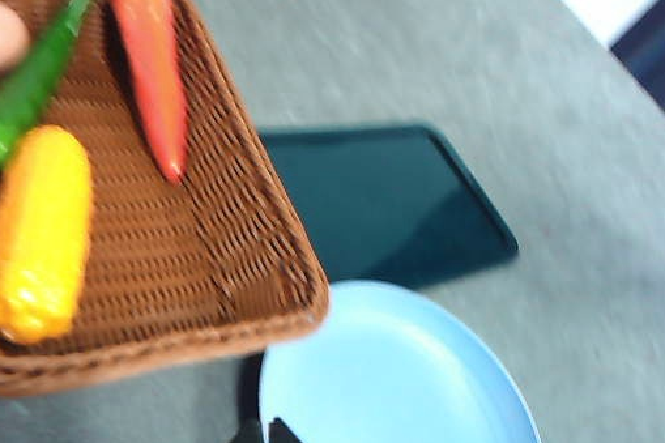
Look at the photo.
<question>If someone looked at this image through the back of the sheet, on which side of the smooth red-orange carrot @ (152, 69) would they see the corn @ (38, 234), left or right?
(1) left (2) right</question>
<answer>2</answer>
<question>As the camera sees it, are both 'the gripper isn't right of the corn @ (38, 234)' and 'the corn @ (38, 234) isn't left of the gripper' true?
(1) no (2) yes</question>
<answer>1</answer>
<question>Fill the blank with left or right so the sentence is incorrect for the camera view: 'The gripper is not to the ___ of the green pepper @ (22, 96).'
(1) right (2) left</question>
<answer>1</answer>
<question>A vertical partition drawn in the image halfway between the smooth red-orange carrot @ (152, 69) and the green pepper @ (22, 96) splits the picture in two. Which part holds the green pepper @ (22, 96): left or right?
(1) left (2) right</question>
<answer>1</answer>
